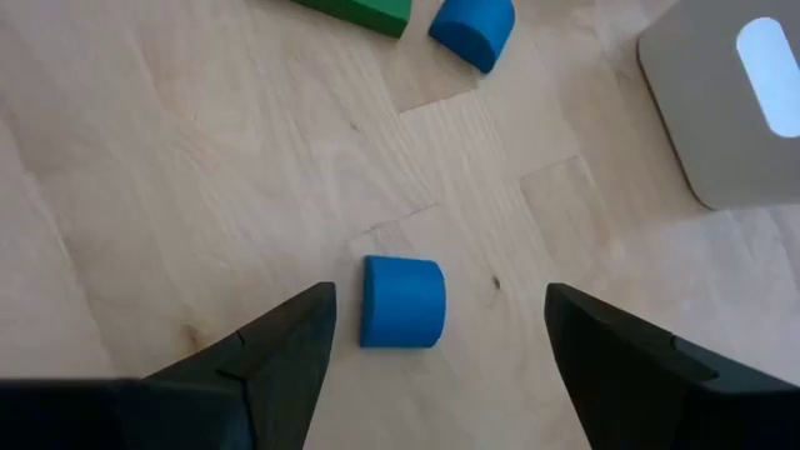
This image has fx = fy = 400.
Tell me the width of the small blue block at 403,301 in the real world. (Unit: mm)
33 millimeters
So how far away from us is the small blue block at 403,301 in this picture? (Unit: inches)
6.0 inches
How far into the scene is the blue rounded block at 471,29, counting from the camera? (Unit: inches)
7.3 inches
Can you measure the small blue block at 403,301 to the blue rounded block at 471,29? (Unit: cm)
12.9 centimeters
